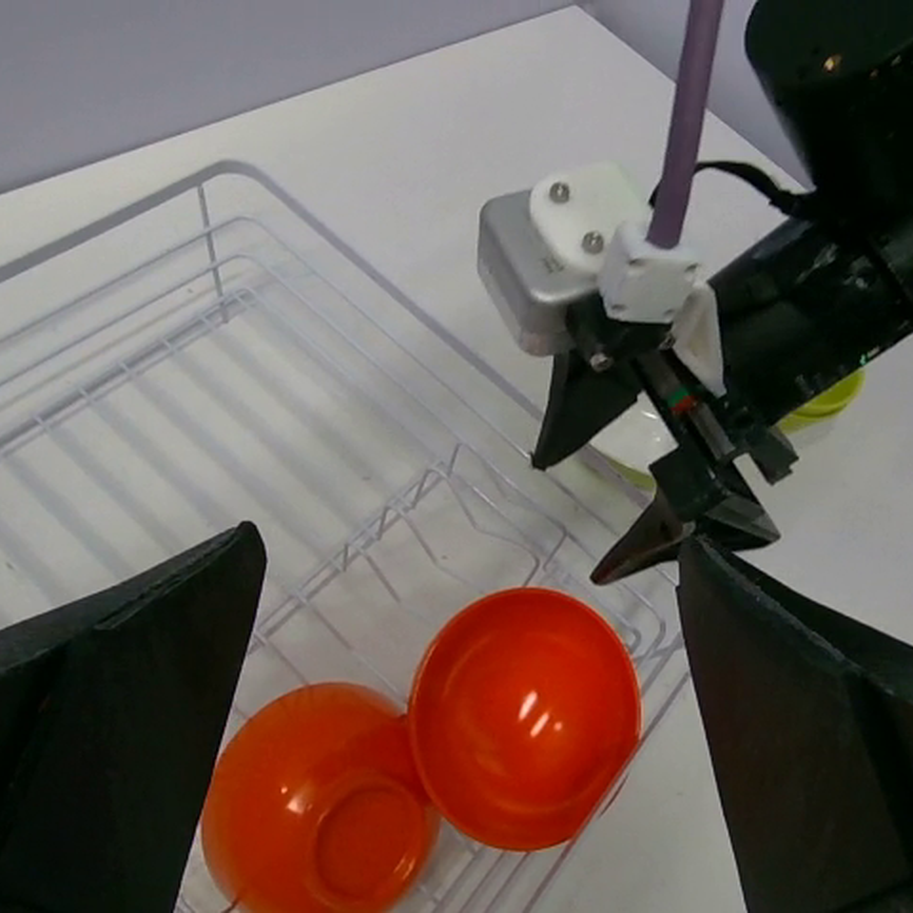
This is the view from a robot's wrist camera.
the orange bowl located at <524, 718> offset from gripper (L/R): 1.8 centimetres right.
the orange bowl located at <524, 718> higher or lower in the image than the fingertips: Lower.
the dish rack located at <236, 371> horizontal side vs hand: Left.
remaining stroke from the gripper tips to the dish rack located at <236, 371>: 29.2 centimetres.
